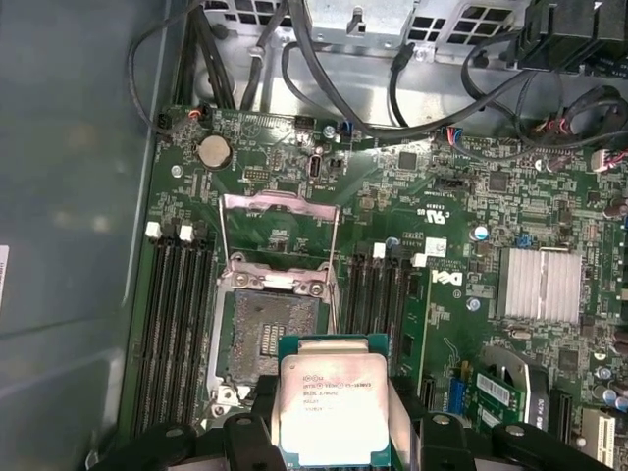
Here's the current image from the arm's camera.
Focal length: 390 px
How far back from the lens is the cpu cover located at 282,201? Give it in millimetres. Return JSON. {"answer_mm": 246}
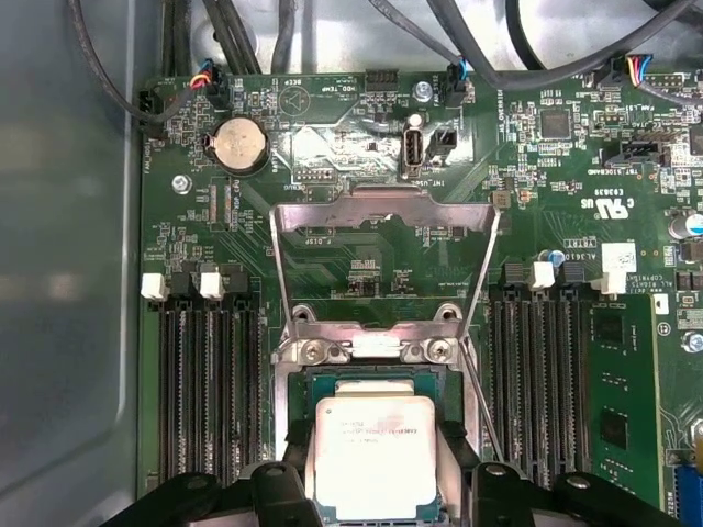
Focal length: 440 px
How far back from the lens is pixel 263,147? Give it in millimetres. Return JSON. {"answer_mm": 164}
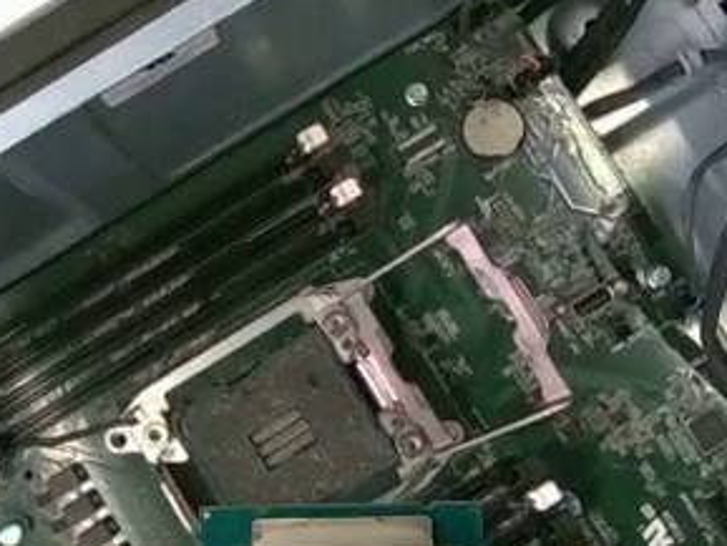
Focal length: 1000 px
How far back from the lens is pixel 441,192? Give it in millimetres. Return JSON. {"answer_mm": 339}
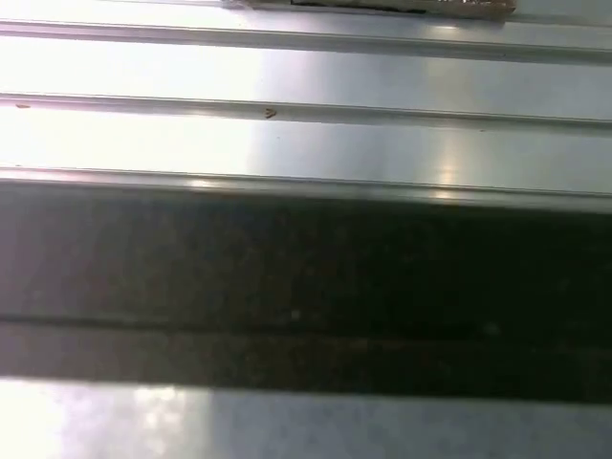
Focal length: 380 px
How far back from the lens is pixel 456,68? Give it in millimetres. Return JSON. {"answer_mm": 202}
